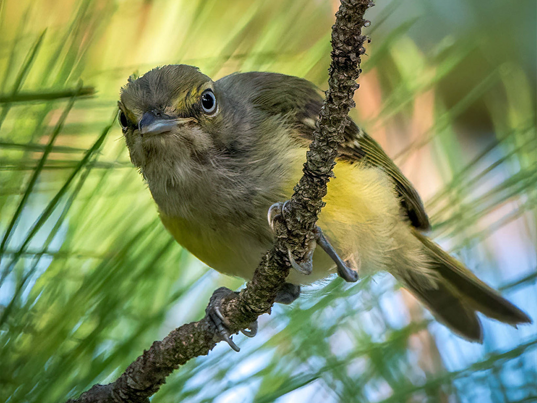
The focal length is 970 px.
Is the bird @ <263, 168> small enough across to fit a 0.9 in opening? No.
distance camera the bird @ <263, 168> 0.205 m.
